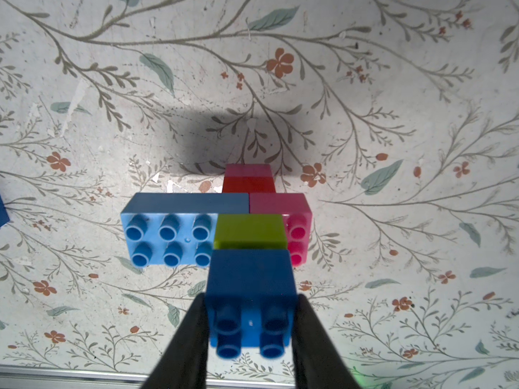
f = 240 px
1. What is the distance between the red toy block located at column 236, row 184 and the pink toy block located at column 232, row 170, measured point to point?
approx 0.7 in
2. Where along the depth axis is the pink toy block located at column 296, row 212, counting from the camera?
Estimated at 4.8 in.
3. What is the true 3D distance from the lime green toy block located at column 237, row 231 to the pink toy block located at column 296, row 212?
I get 1.3 in.
